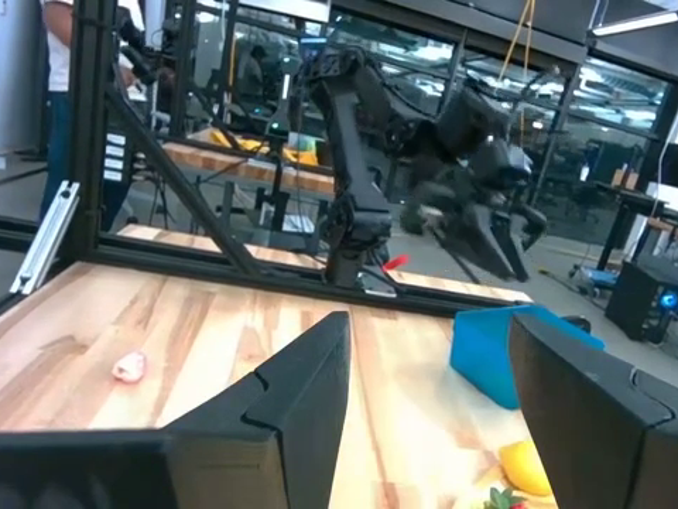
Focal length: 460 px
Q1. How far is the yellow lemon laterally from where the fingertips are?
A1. Best guess: 3.9 inches right.

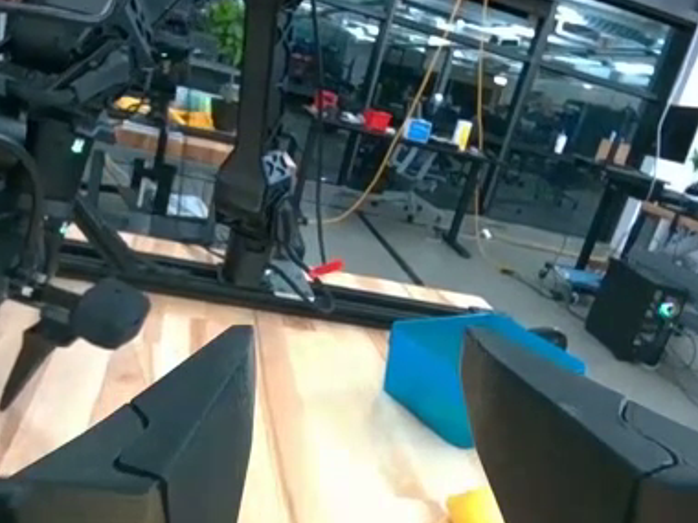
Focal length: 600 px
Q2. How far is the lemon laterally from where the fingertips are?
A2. Best guess: 3.8 inches right.

